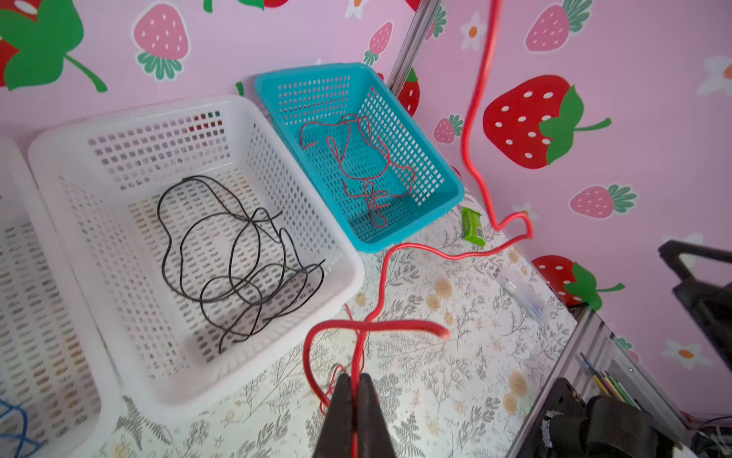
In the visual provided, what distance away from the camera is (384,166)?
564mm

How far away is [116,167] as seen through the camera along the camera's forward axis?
13.60 inches

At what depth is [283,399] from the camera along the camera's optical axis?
34.3cm

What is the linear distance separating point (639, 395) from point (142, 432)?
86.0 centimetres

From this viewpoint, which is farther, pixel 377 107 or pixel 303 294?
pixel 377 107

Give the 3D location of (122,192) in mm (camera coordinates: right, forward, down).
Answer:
(-333, 363, -60)

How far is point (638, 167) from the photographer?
0.432m

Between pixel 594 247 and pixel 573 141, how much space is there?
0.212m

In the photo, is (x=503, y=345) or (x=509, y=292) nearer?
(x=503, y=345)

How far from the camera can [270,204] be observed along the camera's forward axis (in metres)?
0.438

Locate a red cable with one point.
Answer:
(396, 326)

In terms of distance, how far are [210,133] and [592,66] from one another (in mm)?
629

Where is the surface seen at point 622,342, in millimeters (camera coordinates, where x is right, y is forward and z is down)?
(586, 566, 216)

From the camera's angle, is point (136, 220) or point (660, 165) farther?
point (660, 165)

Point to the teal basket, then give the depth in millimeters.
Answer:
(456,189), 461 millimeters

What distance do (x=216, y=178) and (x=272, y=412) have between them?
0.346m

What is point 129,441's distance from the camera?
285 mm

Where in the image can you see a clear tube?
(522,295)

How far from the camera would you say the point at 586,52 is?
0.421 metres

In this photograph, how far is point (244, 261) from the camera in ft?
1.294
